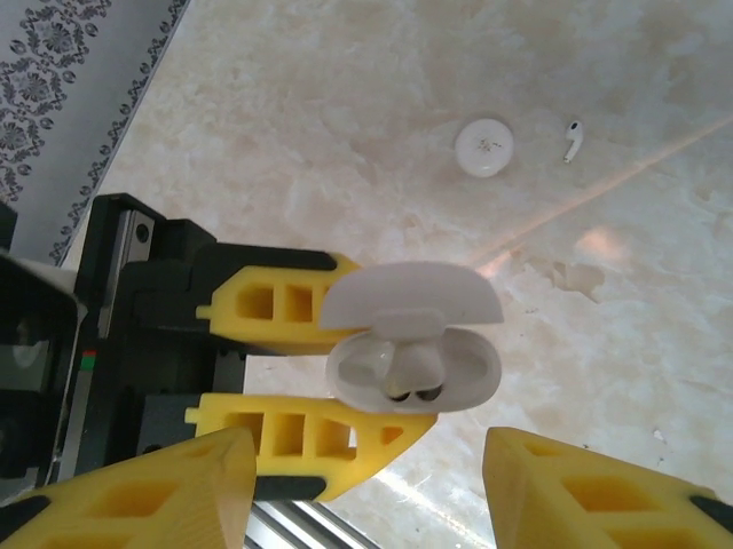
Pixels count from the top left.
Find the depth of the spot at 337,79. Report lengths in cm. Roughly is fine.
45 centimetres.
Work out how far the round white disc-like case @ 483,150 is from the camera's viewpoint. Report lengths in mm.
376 millimetres.
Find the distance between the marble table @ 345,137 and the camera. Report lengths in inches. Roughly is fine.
17 inches.
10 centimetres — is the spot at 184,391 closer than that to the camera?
No.
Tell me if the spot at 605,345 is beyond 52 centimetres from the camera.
No.
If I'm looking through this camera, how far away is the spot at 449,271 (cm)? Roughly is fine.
11 centimetres.
